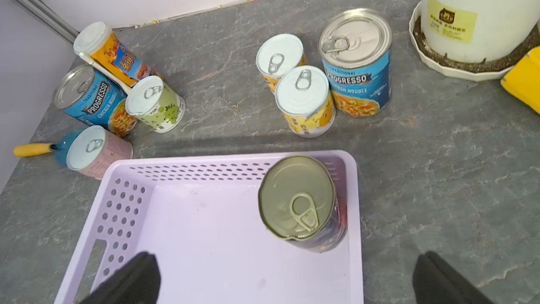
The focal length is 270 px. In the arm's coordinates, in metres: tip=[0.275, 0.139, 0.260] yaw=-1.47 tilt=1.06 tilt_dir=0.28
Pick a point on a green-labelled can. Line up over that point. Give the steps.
Green-labelled can: pixel (156, 104)
Spot straight below the gripper: (354, 290)
Offset right in the picture ≈ -0.278 m
Offset up in the picture ≈ 0.240 m
Picture right, in the arm's axes = (cos(yaw), sin(yaw)) = (cos(-1.47), sin(-1.47)) = (0.101, -0.995)
Picture up, in the arm's axes = (-sin(yaw), cos(yaw)) = (0.995, 0.101)
Move = offset right × picture right + offset up × picture up = -0.278 × (0.101, -0.995) + 0.240 × (0.995, 0.101) = (0.211, 0.301) m
New position = tip + move = (0.275, 0.139) + (0.211, 0.301) = (0.486, 0.440) m
Length of the move = √(0.211² + 0.301²) = 0.368 m
Lined up to begin with (within 0.02 m)? 0.368 ≥ 0.02, so no
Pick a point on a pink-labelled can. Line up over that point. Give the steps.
Pink-labelled can: pixel (99, 151)
Spot straight below the gripper: (354, 290)
Offset right in the picture ≈ -0.365 m
Offset up in the picture ≈ 0.173 m
Picture right, in the arm's axes = (cos(yaw), sin(yaw)) = (cos(-1.47), sin(-1.47)) = (0.101, -0.995)
Picture up, in the arm's axes = (-sin(yaw), cos(yaw)) = (0.995, 0.101)
Move = offset right × picture right + offset up × picture up = -0.365 × (0.101, -0.995) + 0.173 × (0.995, 0.101) = (0.135, 0.381) m
New position = tip + move = (0.275, 0.139) + (0.135, 0.381) = (0.410, 0.520) m
Length of the move = √(0.135² + 0.381²) = 0.404 m
Lined up to begin with (within 0.02 m)? 0.404 ≥ 0.02, so no
